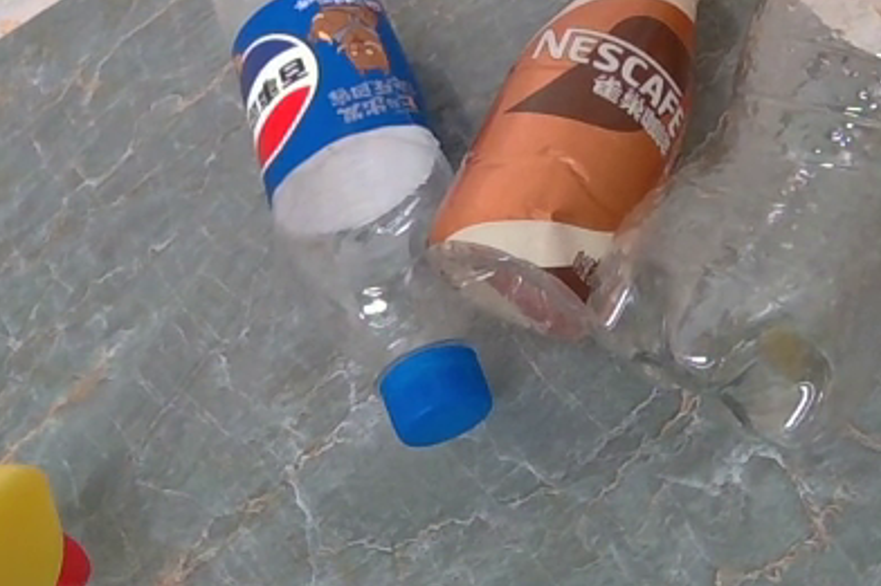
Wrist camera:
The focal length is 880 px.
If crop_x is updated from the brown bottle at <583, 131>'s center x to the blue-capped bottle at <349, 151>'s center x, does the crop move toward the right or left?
Left.
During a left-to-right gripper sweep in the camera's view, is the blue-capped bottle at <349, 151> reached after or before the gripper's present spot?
Before.
